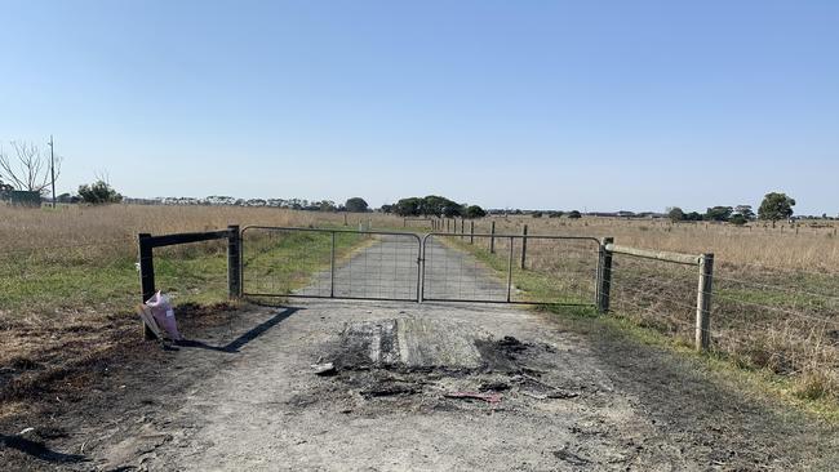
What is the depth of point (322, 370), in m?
5.719
